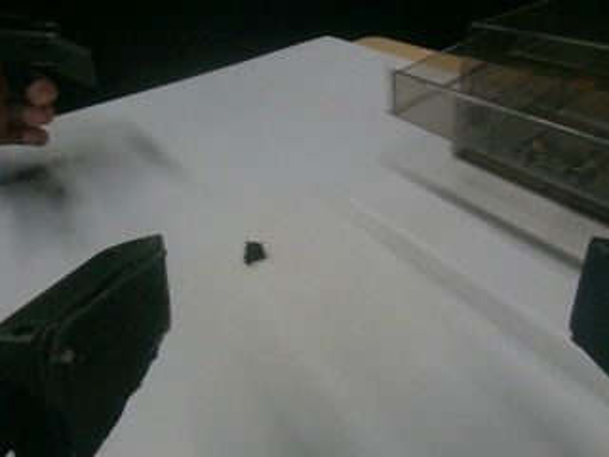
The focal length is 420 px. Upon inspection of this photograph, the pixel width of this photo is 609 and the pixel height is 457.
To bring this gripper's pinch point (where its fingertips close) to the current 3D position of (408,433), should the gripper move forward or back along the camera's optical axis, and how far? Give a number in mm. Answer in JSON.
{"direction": "forward", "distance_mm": 64}

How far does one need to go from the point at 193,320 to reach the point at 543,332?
188 mm

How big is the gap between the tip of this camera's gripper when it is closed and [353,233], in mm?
171

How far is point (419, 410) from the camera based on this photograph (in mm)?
183

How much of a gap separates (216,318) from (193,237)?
0.259 feet

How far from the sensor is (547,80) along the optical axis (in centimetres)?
24.2

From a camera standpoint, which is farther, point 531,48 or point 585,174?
point 531,48

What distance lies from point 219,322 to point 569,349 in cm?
18.2

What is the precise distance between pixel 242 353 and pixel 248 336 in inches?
0.42

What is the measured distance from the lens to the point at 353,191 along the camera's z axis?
0.319 metres

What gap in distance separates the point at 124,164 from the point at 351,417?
1.012ft

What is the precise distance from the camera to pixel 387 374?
0.651 ft

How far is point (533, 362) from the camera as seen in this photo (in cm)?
19.3

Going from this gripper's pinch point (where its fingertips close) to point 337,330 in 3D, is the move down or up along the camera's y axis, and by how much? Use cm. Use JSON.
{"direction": "down", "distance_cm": 4.8}

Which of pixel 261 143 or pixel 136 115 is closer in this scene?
pixel 261 143

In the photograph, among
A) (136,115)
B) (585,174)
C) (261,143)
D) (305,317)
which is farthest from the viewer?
(136,115)

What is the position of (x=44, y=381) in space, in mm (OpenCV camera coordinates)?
(-32, 19, 53)

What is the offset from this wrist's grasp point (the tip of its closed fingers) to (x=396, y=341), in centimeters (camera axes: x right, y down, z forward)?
(3.3, 5.2, 10.0)

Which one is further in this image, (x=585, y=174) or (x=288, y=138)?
(x=288, y=138)

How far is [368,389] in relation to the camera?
19.4 centimetres

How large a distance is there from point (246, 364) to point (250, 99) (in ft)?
1.120

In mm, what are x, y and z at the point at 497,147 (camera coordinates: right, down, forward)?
(101, -42, 210)

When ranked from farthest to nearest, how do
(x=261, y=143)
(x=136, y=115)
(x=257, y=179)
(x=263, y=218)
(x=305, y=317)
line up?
(x=136, y=115) → (x=261, y=143) → (x=257, y=179) → (x=263, y=218) → (x=305, y=317)

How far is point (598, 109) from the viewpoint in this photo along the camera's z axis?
22.6 cm

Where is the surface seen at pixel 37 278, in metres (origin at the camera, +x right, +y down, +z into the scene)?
(-0.175, 0.033, 0.280)

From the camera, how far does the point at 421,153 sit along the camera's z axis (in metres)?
0.352

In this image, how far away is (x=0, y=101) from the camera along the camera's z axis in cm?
34.4
